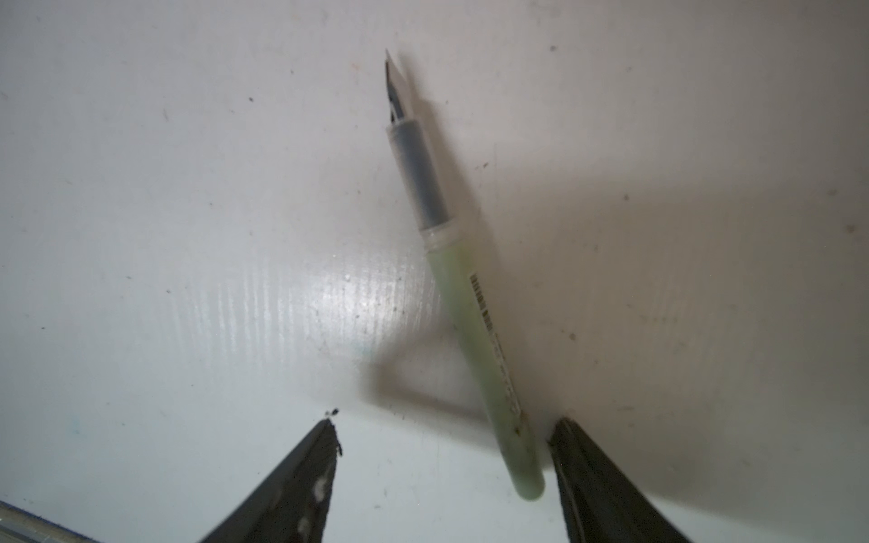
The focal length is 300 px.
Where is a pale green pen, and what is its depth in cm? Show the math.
Location: (474, 306)
Edges: (384, 77), (536, 499)
Span in pixels = sqrt((536 - 384)**2 + (499 - 77)**2) = 449 px
Actual span ~ 12.7 cm
Depth = focal length * actual span / span in pixels = 300 * 12.7 / 449 = 8.5 cm
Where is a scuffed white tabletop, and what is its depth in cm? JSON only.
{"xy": [188, 235], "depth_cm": 10.4}
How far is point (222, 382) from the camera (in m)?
0.119
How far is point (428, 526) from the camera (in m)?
0.118
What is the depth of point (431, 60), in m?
0.077
